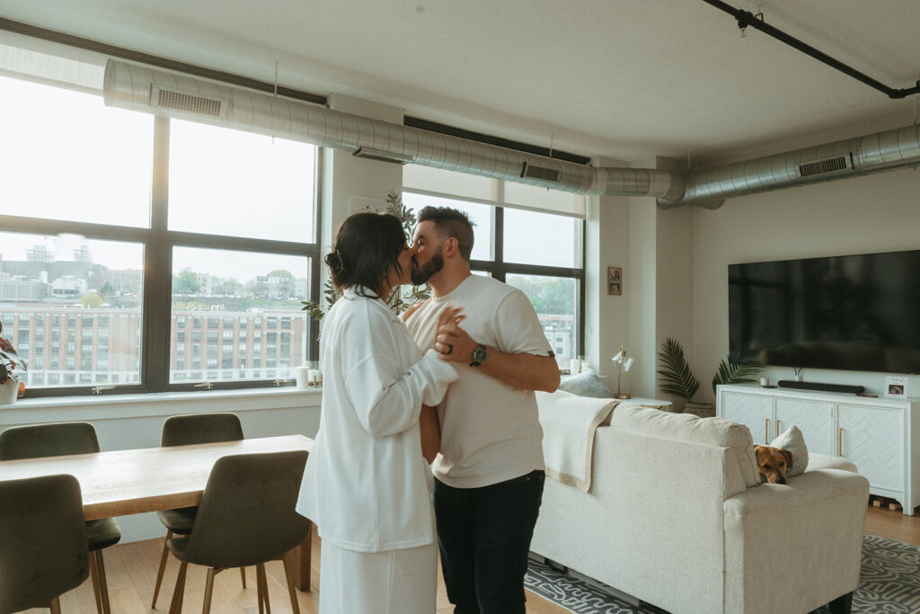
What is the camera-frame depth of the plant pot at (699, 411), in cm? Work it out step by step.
Edge pixels: (683, 409), (716, 411)
True size parallel to the image plane ≈ 33.7 cm
Apparent size = √((716 − 683)² + (411 − 409)²) = 33 px
Focal length ≈ 620 px
Depth = focal length × true size ÷ apparent size = 620 × 33.7 ÷ 33 = 633.2 cm
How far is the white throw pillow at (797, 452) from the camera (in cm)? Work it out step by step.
Edge pixels: (781, 432), (804, 471)
True size parallel to the image plane ≈ 21.3 cm
Apparent size = √((804 − 781)² + (471 − 432)²) = 45 px
Depth = focal length × true size ÷ apparent size = 620 × 21.3 ÷ 45 = 293.5 cm
